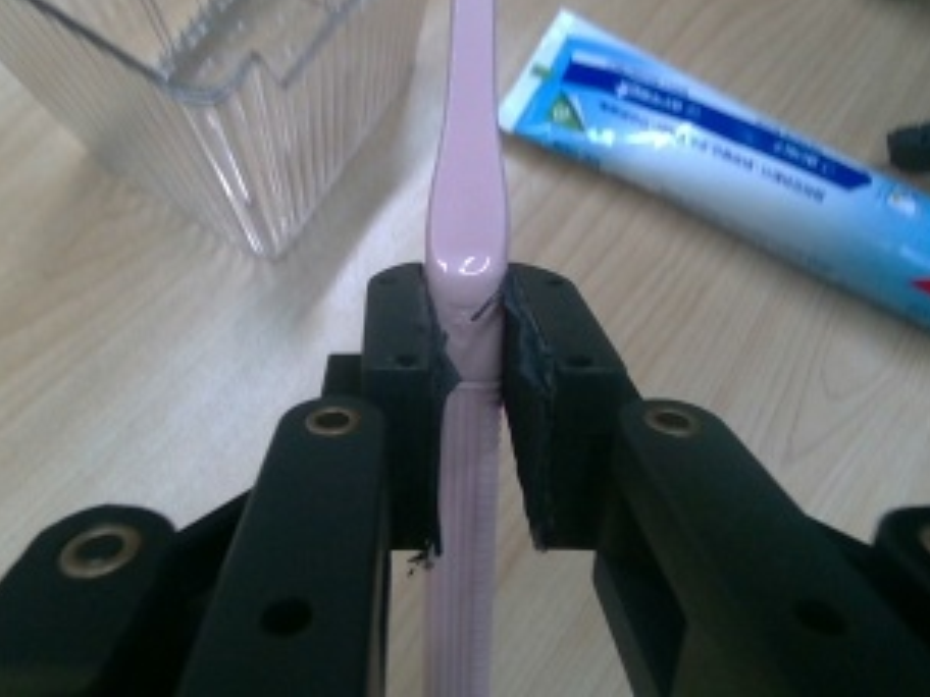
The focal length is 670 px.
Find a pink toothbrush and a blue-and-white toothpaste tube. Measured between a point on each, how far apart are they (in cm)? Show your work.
Pink toothbrush: pixel (469, 200), depth: about 9.2 cm
Blue-and-white toothpaste tube: pixel (601, 102), depth: about 23.6 cm
Gap across the image: about 8.5 cm
Depth gap = 23.6 - 9.2 = 14.4 cm
Straight-line distance = sqrt(gap across the image^2 + depth gap^2) = sqrt(8.5^2 + 14.4^2) = 16.7 cm
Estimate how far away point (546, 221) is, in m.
0.242
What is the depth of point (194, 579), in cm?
6.6
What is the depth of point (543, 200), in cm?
24.4
